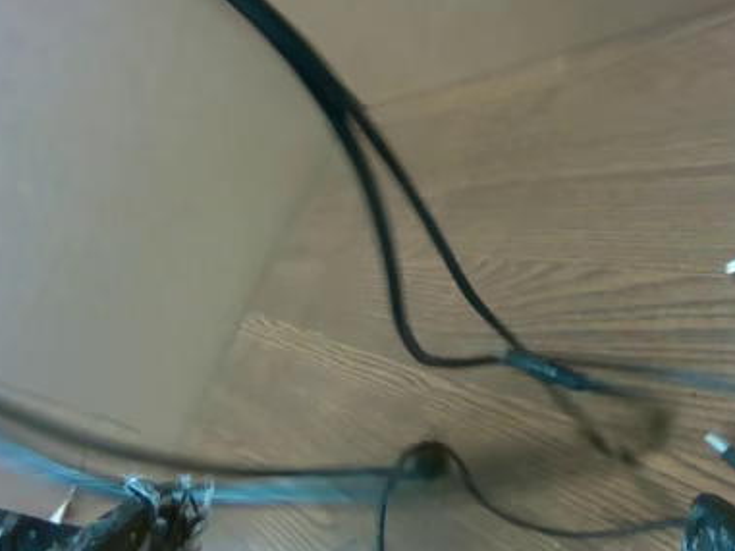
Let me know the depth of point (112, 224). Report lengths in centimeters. Approx. 92.7 centimeters.
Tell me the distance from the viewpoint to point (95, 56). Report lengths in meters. Approx. 0.908 meters.
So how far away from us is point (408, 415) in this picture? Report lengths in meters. Approx. 0.579 meters.
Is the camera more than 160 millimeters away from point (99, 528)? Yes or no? No.
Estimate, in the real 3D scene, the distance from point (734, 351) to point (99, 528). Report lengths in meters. Approx. 0.382 meters.
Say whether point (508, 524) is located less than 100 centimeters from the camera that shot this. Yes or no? Yes.
